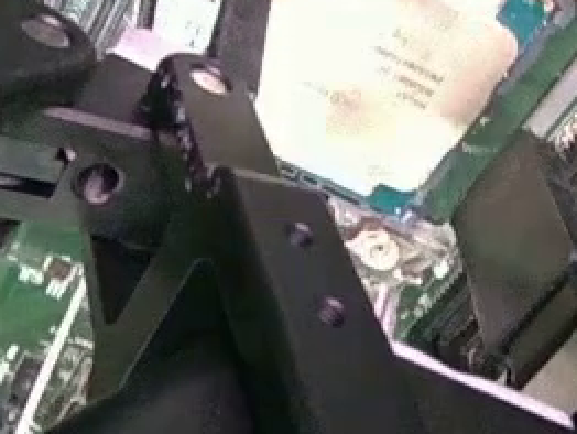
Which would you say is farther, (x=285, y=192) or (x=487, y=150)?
(x=487, y=150)

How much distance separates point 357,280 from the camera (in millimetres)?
84

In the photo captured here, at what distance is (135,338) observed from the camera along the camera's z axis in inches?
3.97

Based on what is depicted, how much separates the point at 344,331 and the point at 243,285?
0.035ft

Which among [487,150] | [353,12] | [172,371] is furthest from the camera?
[487,150]

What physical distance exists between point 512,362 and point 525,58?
2.42 inches

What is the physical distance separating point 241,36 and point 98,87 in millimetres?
30

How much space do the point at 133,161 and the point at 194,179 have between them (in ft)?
0.035

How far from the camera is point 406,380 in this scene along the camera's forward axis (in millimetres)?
75

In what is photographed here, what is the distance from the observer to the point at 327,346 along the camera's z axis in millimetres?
74

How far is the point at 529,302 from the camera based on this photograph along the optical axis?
12.4 centimetres

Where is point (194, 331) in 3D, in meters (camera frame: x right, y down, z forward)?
(-0.010, 0.012, 0.093)

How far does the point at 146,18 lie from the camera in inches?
6.32

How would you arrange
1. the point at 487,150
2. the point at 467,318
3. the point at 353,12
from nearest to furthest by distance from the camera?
the point at 353,12 < the point at 487,150 < the point at 467,318

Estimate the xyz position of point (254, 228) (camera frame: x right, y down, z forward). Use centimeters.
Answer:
(-0.3, 0.1, 8.3)

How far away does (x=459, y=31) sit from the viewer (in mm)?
153

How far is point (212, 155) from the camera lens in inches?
3.82

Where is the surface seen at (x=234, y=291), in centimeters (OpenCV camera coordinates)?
(-0.5, 0.7, 8.3)

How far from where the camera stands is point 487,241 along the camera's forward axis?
0.142 metres

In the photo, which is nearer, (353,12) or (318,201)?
(318,201)

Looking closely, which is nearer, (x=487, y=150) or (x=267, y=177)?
(x=267, y=177)

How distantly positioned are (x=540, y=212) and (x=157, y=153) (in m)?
0.061
